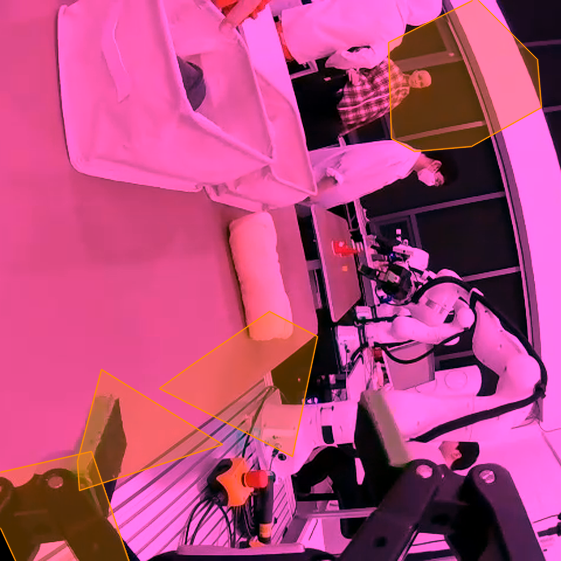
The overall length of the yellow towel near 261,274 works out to twenty-one centimetres.
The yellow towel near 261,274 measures seven centimetres across.
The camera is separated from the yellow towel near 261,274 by sixty-nine centimetres.
